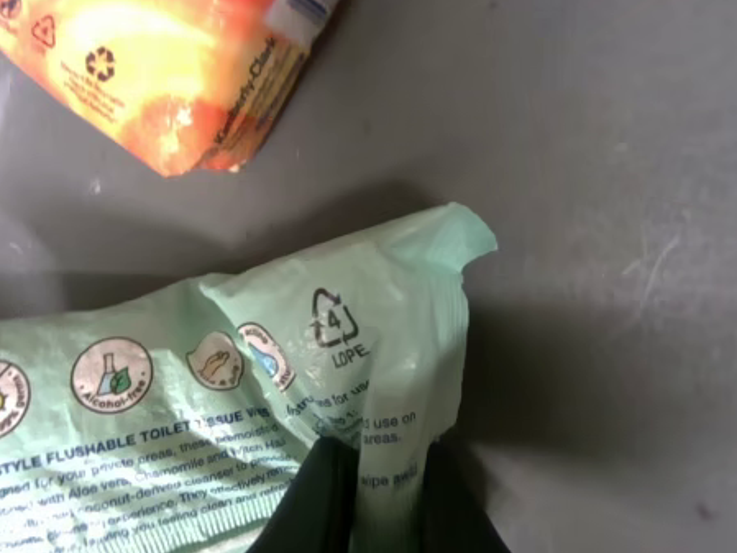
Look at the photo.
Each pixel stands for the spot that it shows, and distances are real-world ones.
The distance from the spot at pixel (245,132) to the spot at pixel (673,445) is 94 mm.
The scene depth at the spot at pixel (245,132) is 90 mm.
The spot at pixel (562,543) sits 103 mm from the camera.
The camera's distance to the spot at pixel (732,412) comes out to 91 mm.
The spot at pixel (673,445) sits 94 mm from the camera.
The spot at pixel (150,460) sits 98 mm from the camera.
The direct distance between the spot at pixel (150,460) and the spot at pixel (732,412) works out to 104 mm.
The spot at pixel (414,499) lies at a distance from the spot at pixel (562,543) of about 42 mm.
